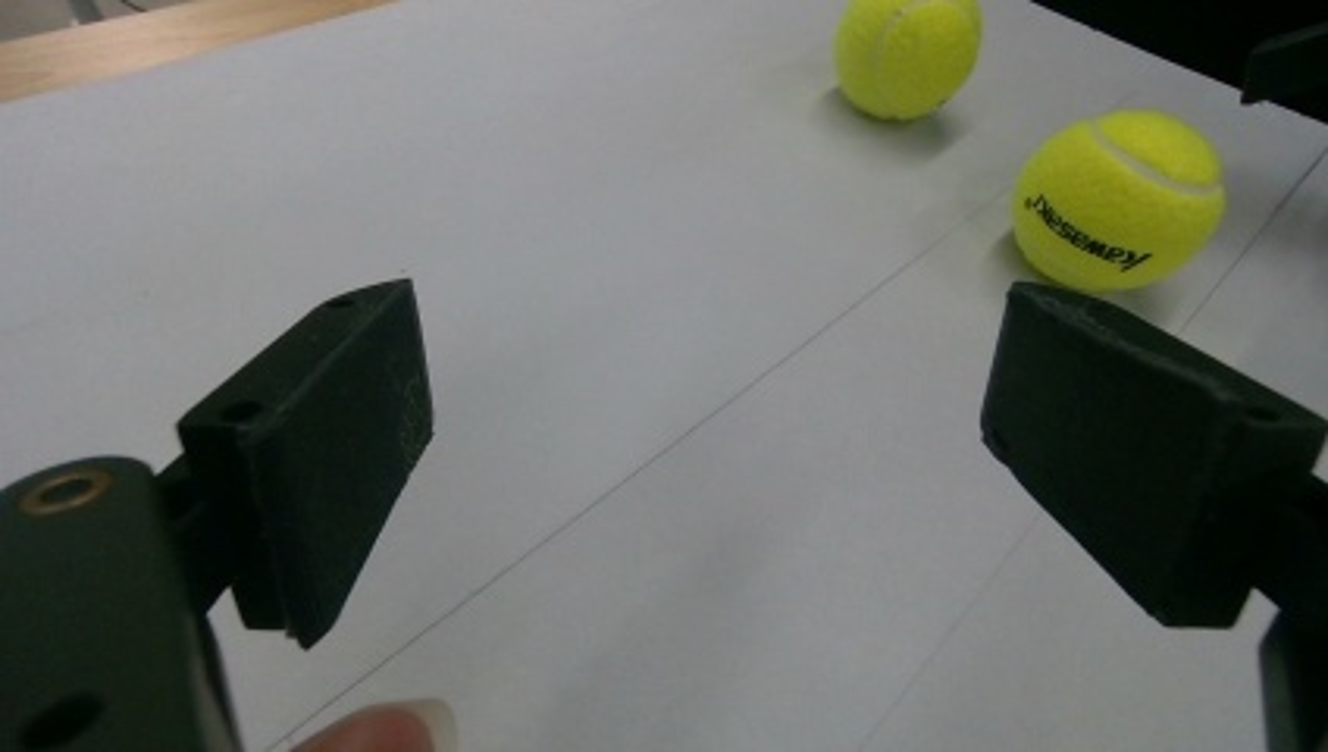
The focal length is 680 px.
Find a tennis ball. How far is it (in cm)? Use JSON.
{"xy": [1119, 208], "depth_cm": 23.2}
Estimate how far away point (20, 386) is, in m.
0.199
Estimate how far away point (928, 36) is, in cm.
29.3
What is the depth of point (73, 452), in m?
0.187
